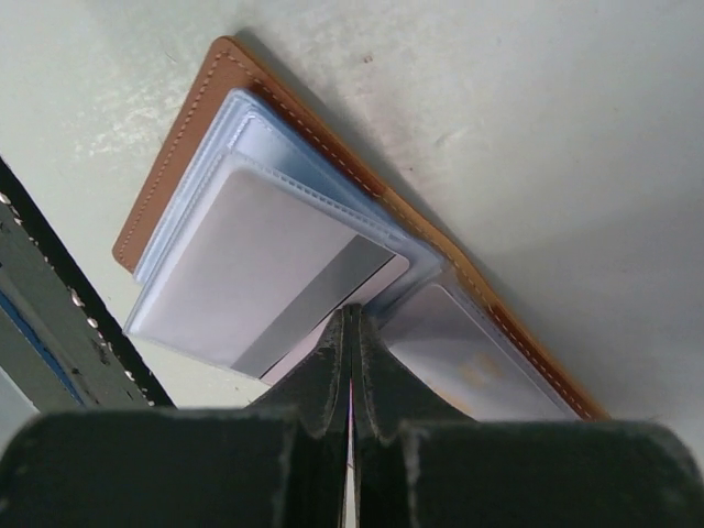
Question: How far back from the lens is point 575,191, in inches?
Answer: 4.3

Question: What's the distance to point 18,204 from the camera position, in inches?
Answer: 8.0

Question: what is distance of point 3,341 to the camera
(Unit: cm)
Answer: 27.2

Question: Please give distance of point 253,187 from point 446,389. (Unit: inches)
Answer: 3.1

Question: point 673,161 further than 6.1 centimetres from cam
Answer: yes

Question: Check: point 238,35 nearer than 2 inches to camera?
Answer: no

